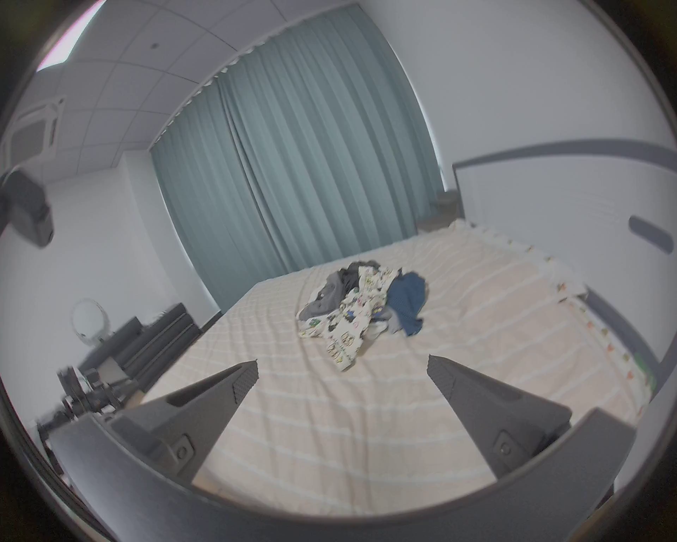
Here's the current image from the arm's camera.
point (x=320, y=377) depth value:
0.49 metres
point (x=491, y=211) z-depth:
0.77 metres
z offset point (x=229, y=200) from point (x=482, y=167):
1.05 metres
